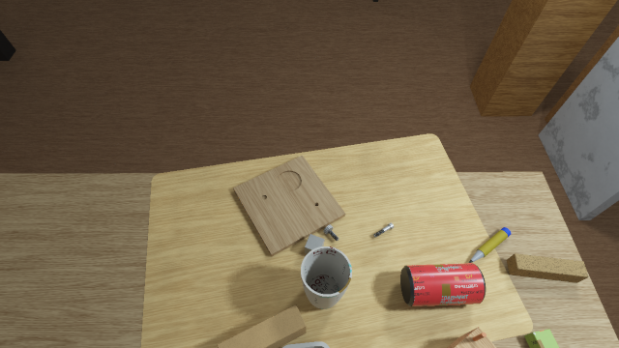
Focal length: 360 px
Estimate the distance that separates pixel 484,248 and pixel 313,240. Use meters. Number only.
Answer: 0.31
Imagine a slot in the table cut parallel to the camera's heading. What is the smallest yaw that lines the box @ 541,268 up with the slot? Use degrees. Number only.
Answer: 84
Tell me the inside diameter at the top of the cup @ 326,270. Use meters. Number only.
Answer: 0.07
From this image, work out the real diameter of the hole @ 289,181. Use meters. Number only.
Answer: 0.05
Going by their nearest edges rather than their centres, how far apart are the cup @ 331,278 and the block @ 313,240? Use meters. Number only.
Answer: 0.03
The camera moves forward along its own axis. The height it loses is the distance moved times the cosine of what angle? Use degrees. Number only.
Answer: 34
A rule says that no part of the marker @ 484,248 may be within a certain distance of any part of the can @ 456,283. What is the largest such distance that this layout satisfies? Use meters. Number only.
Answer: 0.02
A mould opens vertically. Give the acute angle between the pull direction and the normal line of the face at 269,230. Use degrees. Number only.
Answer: 0
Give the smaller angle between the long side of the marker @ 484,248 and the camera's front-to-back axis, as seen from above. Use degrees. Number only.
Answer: 54
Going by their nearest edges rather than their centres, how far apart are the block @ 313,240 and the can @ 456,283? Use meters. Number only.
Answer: 0.14
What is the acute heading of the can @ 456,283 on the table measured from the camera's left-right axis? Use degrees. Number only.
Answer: 2
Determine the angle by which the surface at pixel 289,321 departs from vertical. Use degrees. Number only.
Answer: 90
